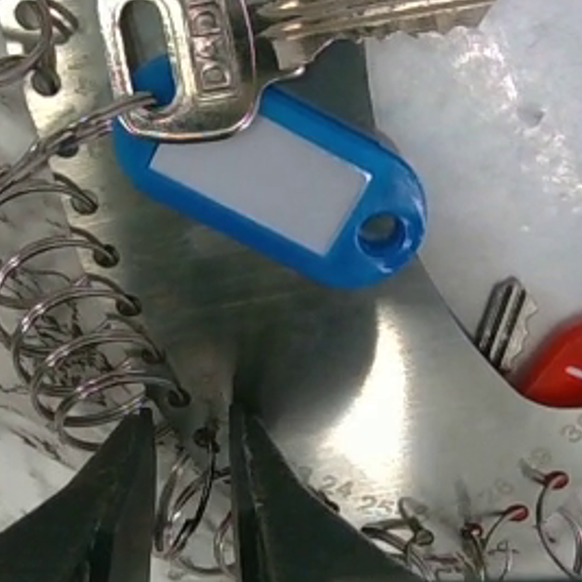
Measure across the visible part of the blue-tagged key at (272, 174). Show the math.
Actual span ≈ 2.2 cm
Opposite edges: (238, 241), (308, 105)
Span in the image = √((308 - 238)² + (241 - 105)²) = 153 px
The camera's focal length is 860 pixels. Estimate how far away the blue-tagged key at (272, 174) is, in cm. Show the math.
Distance = focal length × actual span / span in the image = 860 × 2.2 / 153 = 12.4 cm
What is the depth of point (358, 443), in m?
0.15
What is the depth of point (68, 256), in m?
0.14
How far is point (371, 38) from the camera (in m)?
0.12
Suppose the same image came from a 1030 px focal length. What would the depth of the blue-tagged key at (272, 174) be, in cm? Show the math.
Distance = focal length × actual span / span in the image = 1030 × 2.2 / 153 = 14.8 cm
